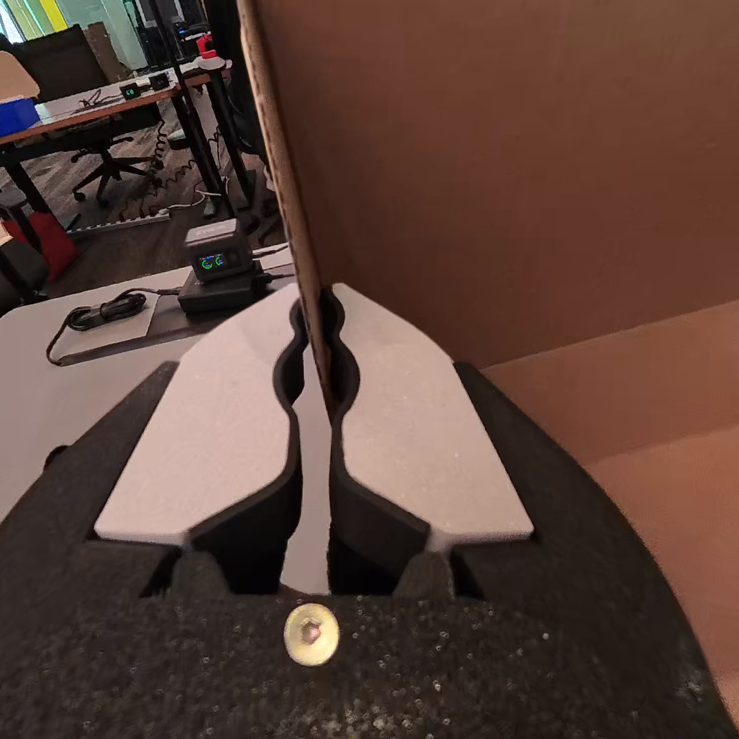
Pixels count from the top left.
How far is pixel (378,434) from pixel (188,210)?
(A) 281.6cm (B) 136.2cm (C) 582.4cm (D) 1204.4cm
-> (A)
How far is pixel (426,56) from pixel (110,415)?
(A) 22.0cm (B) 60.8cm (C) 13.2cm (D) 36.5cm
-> (C)
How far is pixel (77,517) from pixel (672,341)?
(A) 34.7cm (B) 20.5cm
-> (A)
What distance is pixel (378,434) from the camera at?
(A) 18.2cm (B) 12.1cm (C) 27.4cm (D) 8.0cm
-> (D)
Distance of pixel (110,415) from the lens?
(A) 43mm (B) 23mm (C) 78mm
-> (C)
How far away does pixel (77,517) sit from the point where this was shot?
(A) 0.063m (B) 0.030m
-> (A)
